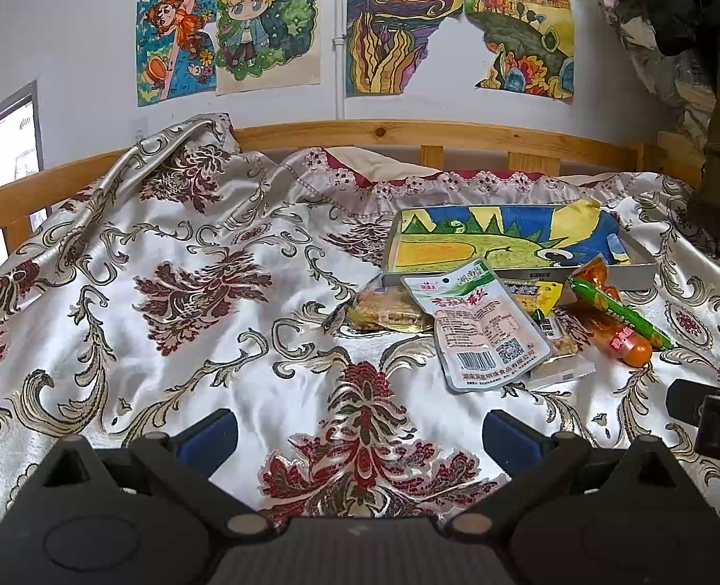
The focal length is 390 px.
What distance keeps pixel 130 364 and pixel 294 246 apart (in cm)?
28.4

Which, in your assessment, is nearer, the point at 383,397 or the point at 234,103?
the point at 383,397

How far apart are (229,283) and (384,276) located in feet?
0.56

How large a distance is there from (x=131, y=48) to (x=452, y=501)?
1157 mm

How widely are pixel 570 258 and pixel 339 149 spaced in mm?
484

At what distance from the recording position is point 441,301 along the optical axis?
357 millimetres

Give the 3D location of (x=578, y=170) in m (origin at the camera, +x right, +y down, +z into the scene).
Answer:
(0.468, -0.271, 0.704)

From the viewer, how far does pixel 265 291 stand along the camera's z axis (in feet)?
1.28

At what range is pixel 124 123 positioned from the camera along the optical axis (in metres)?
0.82

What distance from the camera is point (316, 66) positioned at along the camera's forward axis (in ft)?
2.43

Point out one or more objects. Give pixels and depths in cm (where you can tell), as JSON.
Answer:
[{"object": "clear-wrapped cake", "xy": [387, 313]}, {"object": "green sausage stick", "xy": [616, 310], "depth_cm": 31.5}, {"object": "pale green pouch", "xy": [475, 323], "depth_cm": 33.2}, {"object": "orange packet", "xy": [620, 341], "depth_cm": 30.4}, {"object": "wooden bed rail", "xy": [408, 134], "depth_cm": 73.0}, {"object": "yellow packet", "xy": [544, 295], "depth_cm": 31.7}]

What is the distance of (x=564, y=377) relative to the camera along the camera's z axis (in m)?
0.27

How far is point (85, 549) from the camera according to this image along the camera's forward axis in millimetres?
39

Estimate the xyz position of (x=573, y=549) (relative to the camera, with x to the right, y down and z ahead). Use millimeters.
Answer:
(35, 41, 44)

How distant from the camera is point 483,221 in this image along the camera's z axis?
0.60 metres

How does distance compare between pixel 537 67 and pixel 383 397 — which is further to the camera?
pixel 537 67

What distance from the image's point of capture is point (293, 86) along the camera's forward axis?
764mm

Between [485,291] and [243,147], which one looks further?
[243,147]
